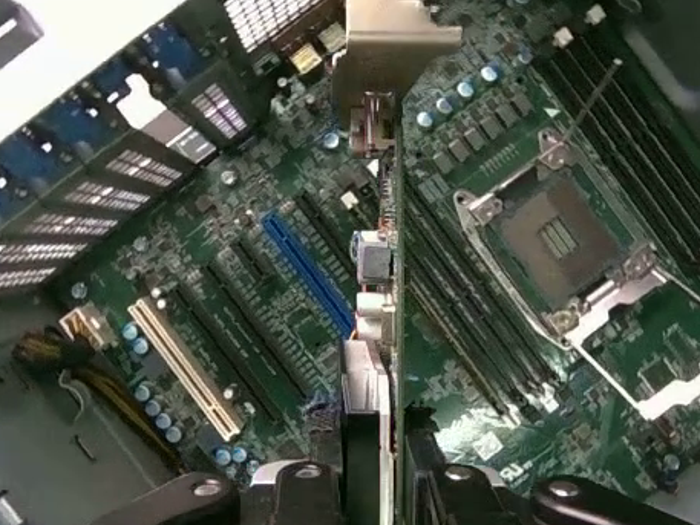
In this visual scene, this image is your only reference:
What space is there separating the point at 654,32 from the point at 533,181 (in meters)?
0.09

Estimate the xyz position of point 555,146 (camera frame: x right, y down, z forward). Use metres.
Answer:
(0.108, -0.061, 0.318)

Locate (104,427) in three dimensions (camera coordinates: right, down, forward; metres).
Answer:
(-0.119, 0.080, 0.290)

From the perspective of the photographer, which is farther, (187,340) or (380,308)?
(187,340)

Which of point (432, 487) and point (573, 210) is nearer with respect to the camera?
point (432, 487)

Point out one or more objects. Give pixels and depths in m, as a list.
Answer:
- motherboard (209, 238): 0.319 m

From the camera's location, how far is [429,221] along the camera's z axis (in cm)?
31.7

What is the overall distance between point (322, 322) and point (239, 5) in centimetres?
16.2

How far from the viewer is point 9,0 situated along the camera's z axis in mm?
309

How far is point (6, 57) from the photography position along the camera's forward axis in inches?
12.08

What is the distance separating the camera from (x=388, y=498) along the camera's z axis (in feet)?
0.44

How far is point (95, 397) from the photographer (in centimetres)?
29.9

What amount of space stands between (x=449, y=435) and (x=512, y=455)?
0.04m

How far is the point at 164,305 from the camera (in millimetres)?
307

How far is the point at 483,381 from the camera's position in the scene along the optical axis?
0.32 m

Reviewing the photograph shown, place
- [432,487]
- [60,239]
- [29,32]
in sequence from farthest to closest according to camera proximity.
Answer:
[29,32] > [60,239] > [432,487]

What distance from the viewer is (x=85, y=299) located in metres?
0.32

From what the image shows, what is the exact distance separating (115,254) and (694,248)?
30.7 centimetres
